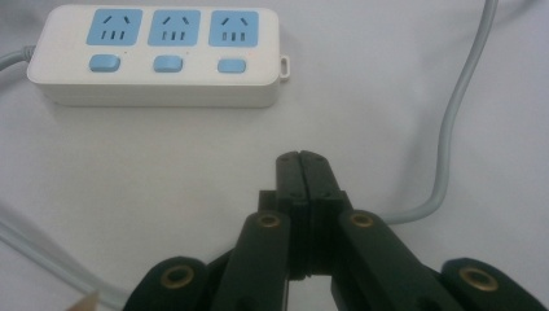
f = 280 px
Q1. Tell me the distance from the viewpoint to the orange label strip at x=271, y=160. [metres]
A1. This image doesn't seem to have an orange label strip in it.

